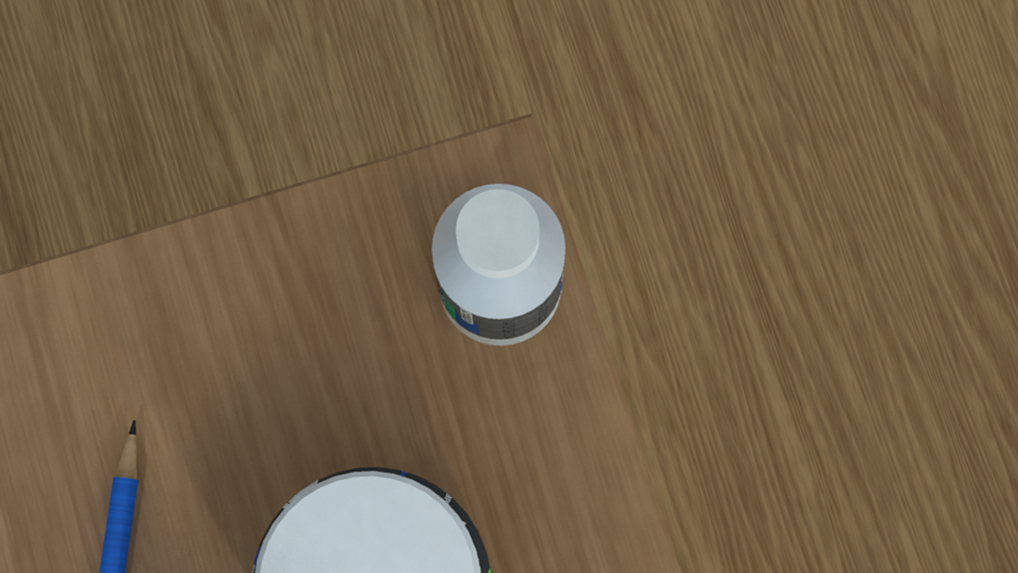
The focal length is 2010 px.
Estimate depth: the spot at (670, 491). Answer: Depth: 162.5 cm.
Estimate depth: the bottle at (499, 263). Answer: 71.7 cm.
Out of the spot at (334, 565) and the spot at (481, 178), which is closer in? Answer: Closer: the spot at (334, 565)
How far do you reckon the bottle at (499, 263) is from the spot at (481, 178)? Answer: I get 11.6 cm.
Determine whether the spot at (478, 243) is positioned at a distance of less than 40 cm from the camera. True or false? Answer: False.
